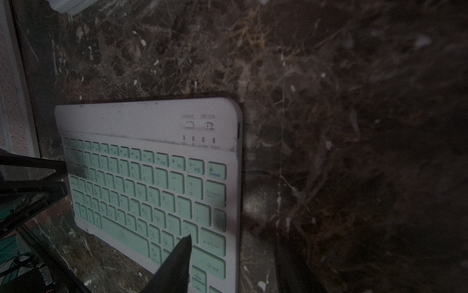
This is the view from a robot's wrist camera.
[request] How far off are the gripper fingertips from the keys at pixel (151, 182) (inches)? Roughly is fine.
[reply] 3 inches
